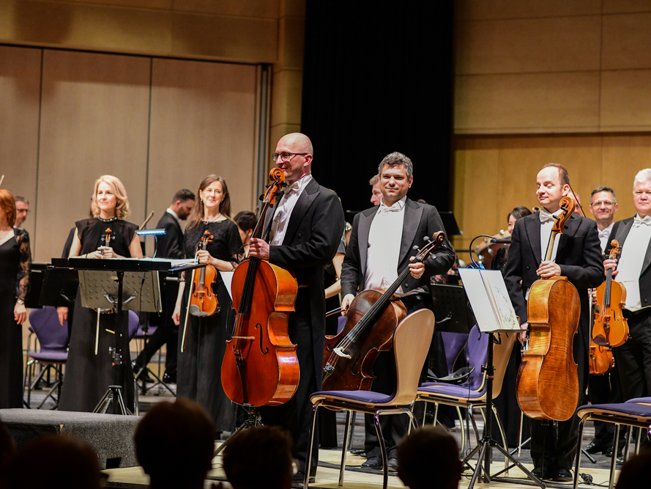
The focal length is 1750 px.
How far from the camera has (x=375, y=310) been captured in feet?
26.8

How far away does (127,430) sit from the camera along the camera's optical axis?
818 cm

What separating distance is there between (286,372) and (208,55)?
38.4ft

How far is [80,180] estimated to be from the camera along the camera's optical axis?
18.6 meters

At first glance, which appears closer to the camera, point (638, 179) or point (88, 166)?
point (638, 179)

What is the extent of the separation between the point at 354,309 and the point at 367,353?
0.26m

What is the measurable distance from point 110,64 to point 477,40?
3.92 meters

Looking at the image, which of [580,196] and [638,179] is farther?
[580,196]

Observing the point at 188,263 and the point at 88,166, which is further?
the point at 88,166

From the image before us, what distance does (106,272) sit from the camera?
1022 centimetres

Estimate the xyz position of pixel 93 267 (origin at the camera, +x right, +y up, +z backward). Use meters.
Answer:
(-1.25, -0.13, -9.46)

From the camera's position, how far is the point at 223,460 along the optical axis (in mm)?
3744

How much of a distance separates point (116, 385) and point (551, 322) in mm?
3050

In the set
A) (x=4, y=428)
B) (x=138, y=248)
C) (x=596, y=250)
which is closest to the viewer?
(x=4, y=428)

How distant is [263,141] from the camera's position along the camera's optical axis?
19241 millimetres

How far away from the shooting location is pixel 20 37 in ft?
58.4

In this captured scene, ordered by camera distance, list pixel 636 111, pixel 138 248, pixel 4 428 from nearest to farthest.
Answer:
pixel 4 428, pixel 138 248, pixel 636 111

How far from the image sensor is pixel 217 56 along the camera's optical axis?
1884 centimetres

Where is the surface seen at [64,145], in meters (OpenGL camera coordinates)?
(-2.76, 1.04, -18.49)

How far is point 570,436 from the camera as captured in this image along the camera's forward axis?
28.3ft

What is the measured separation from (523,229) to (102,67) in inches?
400

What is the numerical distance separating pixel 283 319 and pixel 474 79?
1157cm

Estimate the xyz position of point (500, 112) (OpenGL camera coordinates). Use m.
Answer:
(1.87, 1.41, -18.66)
